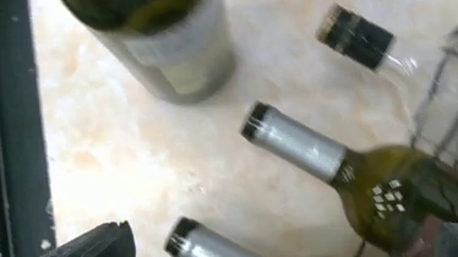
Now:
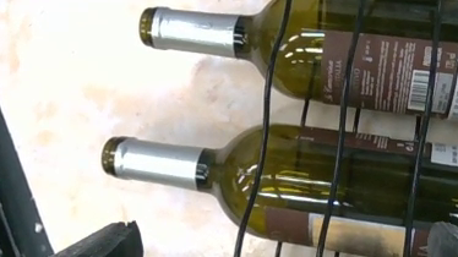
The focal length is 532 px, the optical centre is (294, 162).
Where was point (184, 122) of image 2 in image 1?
[236, 201]
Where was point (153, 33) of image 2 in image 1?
[259, 129]
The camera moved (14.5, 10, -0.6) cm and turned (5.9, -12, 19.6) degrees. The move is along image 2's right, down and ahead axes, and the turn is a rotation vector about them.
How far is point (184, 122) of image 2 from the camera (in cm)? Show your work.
Same point in image 1: (236, 201)
Lens distortion: small
Without the rotation = (236, 201) rotated by (-5.9, 12, -19.6) degrees = (372, 254)
Shift in x = 372 − 184 = 188 px
Pixels from centre = 372 − 294 = 78 px
Depth = (focal length × move right − pixels from centre × move ahead) ÷ shift = (532 × 14.5 − 78 × (-0.6)) ÷ 188 = (7714 − (-46.8)) ÷ 188 = 7760.8 ÷ 188 = 41.3 cm
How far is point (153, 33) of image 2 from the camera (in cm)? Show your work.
Same point in image 1: (259, 129)
Lens distortion: small
Without the rotation = (259, 129) rotated by (-5.9, 12, -19.6) degrees = (369, 178)
Shift in x = 369 − 153 = 216 px
Pixels from centre = 369 − 294 = 75 px
Depth = (focal length × move right − pixels from centre × move ahead) ÷ shift = (532 × 14.5 − 75 × (-0.6)) ÷ 216 = (7714 − (-45)) ÷ 216 = 7759 ÷ 216 = 35.9 cm
